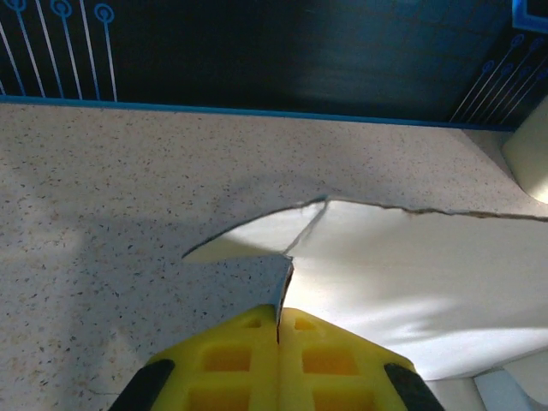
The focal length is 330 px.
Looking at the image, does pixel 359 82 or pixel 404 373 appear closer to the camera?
pixel 404 373

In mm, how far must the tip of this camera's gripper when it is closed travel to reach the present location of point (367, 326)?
53

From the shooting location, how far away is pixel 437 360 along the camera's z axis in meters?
0.191

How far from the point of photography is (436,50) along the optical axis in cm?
44.3

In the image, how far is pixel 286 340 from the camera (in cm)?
7.1

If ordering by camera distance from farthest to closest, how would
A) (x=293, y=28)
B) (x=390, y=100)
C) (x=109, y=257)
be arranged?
1. (x=390, y=100)
2. (x=293, y=28)
3. (x=109, y=257)

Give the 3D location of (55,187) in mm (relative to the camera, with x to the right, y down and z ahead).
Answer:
(-187, -15, 282)

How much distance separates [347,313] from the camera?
11.8 centimetres

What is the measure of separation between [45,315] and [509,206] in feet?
1.605

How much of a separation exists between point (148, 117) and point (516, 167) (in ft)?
1.599

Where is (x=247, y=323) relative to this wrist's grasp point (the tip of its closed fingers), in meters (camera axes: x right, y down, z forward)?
(-0.008, -0.006, -0.013)

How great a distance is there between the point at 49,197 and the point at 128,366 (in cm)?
15.8

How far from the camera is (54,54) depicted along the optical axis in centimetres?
34.2

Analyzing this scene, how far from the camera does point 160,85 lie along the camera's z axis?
0.394 meters

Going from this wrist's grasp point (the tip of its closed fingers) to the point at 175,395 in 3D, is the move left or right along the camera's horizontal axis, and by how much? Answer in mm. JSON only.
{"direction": "left", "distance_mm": 17}

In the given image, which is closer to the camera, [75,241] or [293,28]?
[75,241]

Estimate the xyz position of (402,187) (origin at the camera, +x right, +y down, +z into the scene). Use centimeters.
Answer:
(15.0, -2.1, 38.8)

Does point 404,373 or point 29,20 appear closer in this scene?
point 404,373

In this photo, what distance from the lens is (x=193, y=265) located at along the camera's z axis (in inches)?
10.40

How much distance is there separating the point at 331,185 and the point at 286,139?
8.1 cm

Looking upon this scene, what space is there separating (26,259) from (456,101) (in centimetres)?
58.1

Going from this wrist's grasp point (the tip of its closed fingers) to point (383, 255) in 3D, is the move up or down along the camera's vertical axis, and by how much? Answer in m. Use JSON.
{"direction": "up", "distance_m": 0.021}

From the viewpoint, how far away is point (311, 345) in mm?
69

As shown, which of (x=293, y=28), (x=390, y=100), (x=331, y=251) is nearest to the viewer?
(x=331, y=251)

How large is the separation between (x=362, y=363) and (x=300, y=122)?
0.388 meters

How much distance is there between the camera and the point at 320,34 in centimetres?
39.1

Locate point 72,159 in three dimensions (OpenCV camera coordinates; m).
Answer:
(-0.186, -0.042, 0.306)
